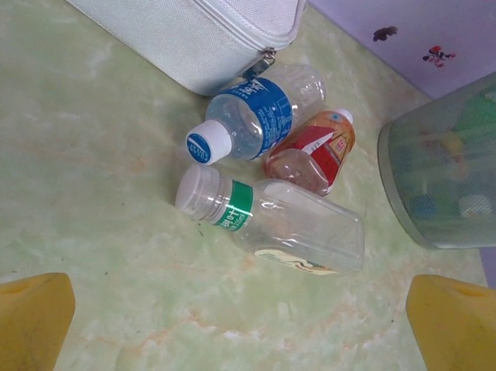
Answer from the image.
To slide the round grey-green translucent bin located at (x=444, y=153) to the horizontal centre of the photo, which way should it move, left or right?
Answer:
left
A tool is carried from the white cap located at (x=207, y=140) straight over to the red-labelled bottle located at (x=308, y=161). Does it head left or right in the picture?
Answer:
right
